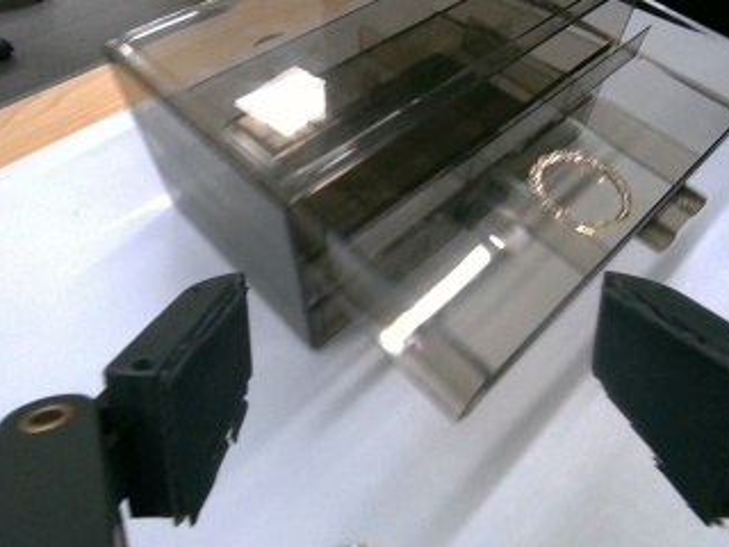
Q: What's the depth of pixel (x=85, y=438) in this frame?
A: About 6 cm
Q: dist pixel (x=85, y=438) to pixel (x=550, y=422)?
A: About 21 cm
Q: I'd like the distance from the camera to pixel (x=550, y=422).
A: About 22 cm
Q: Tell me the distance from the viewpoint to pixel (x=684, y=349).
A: About 7 cm
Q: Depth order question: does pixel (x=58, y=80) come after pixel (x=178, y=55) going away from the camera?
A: Yes
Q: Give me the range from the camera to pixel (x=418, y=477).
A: About 21 cm
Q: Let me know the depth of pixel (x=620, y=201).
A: About 30 cm
